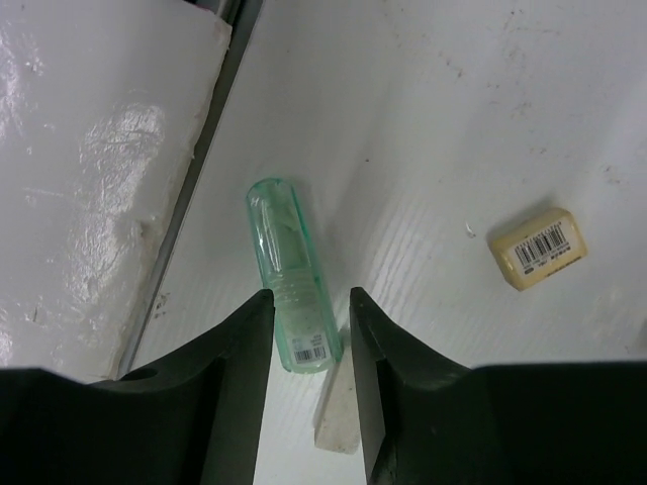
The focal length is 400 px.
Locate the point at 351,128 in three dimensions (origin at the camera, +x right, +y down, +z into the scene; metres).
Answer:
(0.010, -0.046, 0.159)

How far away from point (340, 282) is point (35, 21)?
0.152 metres

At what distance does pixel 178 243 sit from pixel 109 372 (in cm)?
7.1

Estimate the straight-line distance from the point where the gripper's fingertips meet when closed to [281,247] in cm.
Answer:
2.4

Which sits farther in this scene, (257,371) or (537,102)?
(537,102)

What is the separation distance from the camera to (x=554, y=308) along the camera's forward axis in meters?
0.180

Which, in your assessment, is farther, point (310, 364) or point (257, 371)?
point (310, 364)

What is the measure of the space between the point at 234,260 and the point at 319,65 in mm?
86

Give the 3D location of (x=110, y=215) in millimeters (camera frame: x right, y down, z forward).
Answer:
(-89, -12, 164)

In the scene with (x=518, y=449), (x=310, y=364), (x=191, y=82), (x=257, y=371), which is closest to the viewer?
(x=518, y=449)

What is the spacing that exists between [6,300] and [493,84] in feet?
0.733

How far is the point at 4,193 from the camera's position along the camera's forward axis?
0.161 metres

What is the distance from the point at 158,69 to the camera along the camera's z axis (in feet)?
0.491

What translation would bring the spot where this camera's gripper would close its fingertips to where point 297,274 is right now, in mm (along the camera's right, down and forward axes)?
(-6, -7, 13)

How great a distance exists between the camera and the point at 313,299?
166 millimetres

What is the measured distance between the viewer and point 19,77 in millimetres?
150

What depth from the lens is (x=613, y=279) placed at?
17.7 cm

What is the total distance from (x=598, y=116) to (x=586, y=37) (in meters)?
0.031

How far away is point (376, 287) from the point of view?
0.176 meters

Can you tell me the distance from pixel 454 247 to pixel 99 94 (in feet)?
0.509

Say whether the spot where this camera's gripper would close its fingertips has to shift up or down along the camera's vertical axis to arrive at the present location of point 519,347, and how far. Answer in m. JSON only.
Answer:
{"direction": "down", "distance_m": 0.028}

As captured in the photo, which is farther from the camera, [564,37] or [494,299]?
[494,299]

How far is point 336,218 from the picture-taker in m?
0.168

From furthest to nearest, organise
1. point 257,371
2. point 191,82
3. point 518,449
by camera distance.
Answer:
point 191,82 > point 257,371 > point 518,449

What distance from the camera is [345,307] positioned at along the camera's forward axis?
7.00 inches

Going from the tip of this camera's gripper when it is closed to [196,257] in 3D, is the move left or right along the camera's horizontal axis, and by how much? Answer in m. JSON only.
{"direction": "left", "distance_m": 0.050}

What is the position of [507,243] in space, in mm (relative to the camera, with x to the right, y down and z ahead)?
(75, -1, 163)
